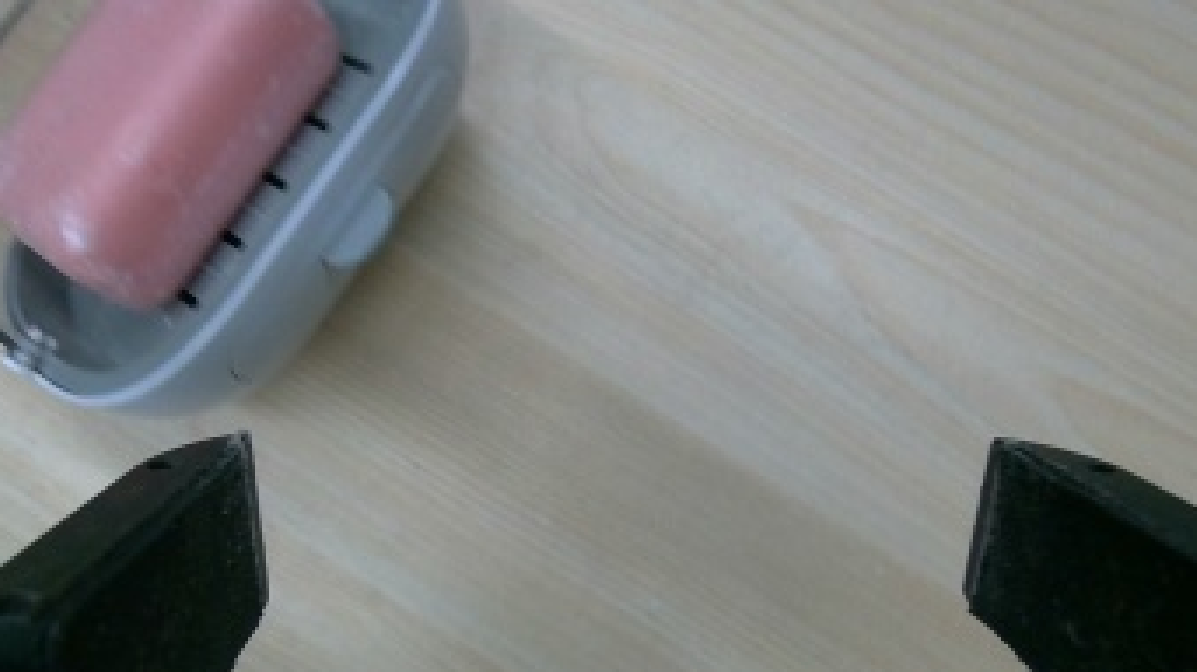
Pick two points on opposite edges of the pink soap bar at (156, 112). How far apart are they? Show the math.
Real span ≈ 4.6 cm
Opposite edges: (68, 49), (253, 181)
Span in the image = √((253 − 68)² + (181 − 49)²) = 227 px
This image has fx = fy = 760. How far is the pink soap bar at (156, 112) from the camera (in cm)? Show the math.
Depth = focal length × real span ÷ span in the image = 760 × 4.6 ÷ 227 = 15.4 cm
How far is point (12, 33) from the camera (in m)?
0.217
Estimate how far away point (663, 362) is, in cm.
21.1
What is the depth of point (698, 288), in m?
0.213
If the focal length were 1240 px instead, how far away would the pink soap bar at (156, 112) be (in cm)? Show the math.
Depth = focal length × real span ÷ span in the image = 1240 × 4.6 ÷ 227 = 25.1 cm
